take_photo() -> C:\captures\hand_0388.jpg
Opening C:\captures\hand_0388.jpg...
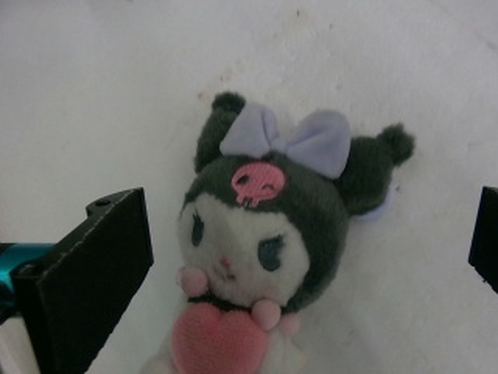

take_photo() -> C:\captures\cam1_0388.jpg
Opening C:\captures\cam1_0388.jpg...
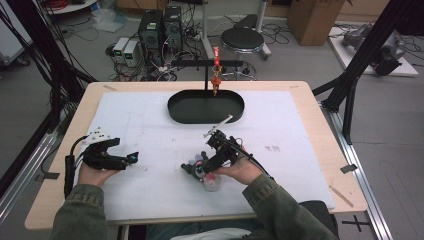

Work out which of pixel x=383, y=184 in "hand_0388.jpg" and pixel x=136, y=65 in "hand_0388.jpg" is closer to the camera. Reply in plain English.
Comparing how far pixel x=383, y=184 in "hand_0388.jpg" and pixel x=136, y=65 in "hand_0388.jpg" are from the camera, the nearer is pixel x=383, y=184 in "hand_0388.jpg".
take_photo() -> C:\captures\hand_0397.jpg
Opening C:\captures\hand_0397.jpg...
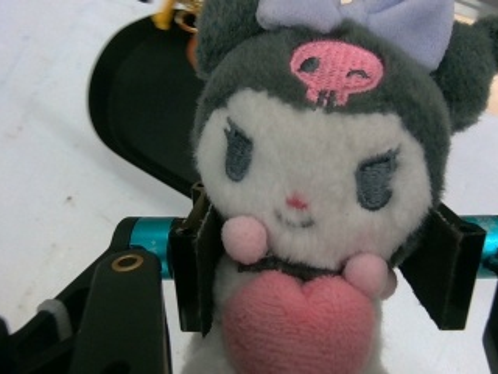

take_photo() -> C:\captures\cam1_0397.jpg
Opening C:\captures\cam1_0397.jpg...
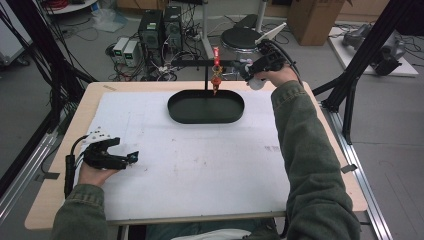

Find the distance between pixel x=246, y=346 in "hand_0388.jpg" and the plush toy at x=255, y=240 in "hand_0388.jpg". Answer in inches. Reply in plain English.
distance from pixel x=246, y=346 in "hand_0388.jpg" to the plush toy at x=255, y=240 in "hand_0388.jpg" is roughly 1.3 in
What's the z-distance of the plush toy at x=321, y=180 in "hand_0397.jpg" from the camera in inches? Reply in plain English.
The photo places the plush toy at x=321, y=180 in "hand_0397.jpg" at a depth of 2.4 in.
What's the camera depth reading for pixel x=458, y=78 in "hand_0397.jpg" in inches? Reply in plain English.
Pixel x=458, y=78 in "hand_0397.jpg" is at a depth of 2.8 in.
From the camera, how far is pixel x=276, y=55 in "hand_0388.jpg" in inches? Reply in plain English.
The distance from the camera to pixel x=276, y=55 in "hand_0388.jpg" comes out to 7.0 in.
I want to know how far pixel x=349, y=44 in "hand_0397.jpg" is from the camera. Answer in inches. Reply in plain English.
From where the picture was taken, pixel x=349, y=44 in "hand_0397.jpg" is about 2.6 in away.
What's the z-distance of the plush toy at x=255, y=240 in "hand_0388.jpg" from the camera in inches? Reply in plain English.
From where the picture was taken, the plush toy at x=255, y=240 in "hand_0388.jpg" is about 4.2 in away.
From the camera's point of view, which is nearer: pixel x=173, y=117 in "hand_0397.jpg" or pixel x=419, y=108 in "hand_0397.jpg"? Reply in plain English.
Depth-wise, of pixel x=173, y=117 in "hand_0397.jpg" and pixel x=419, y=108 in "hand_0397.jpg", the nearer is pixel x=419, y=108 in "hand_0397.jpg".
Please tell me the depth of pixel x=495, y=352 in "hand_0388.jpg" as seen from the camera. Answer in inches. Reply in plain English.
The photo places pixel x=495, y=352 in "hand_0388.jpg" at a depth of 4.8 in.
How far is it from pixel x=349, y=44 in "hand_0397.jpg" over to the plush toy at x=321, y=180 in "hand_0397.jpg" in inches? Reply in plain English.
The straight-line distance between pixel x=349, y=44 in "hand_0397.jpg" and the plush toy at x=321, y=180 in "hand_0397.jpg" is 1.1 in.
